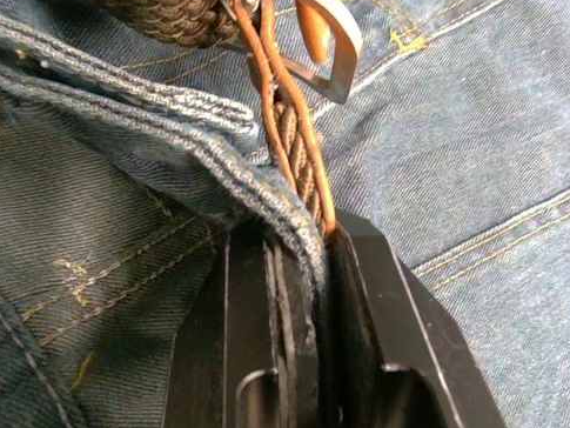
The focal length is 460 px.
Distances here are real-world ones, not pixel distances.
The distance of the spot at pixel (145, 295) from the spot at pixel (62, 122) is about 50 millimeters.
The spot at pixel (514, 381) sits 167 millimeters from the camera.
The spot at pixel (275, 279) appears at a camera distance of 69 millimeters.
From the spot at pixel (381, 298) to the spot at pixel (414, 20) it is 153 millimeters.
